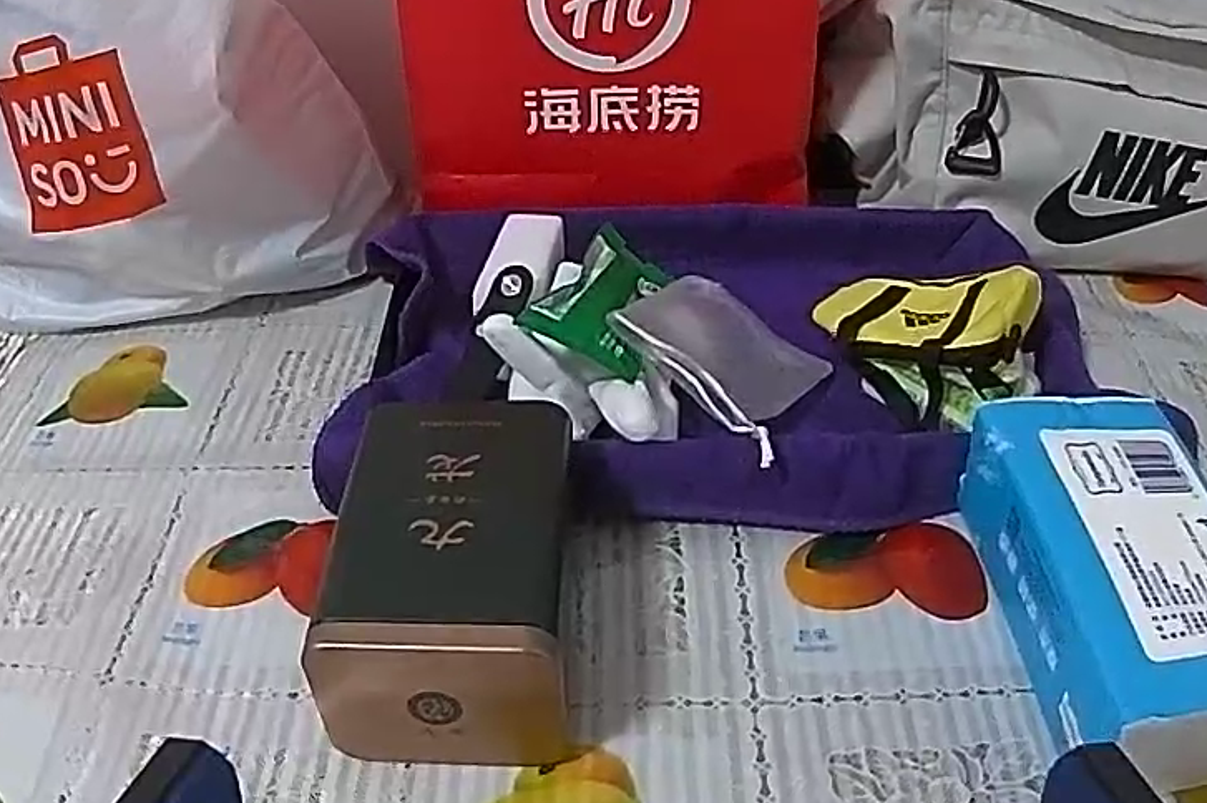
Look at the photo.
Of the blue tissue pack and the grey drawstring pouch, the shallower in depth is the blue tissue pack.
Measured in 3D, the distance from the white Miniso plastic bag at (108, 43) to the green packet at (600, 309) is 11 inches.
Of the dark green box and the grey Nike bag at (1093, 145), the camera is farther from the grey Nike bag.
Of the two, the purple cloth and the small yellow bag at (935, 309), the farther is the small yellow bag.
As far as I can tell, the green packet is 17 inches from the camera.
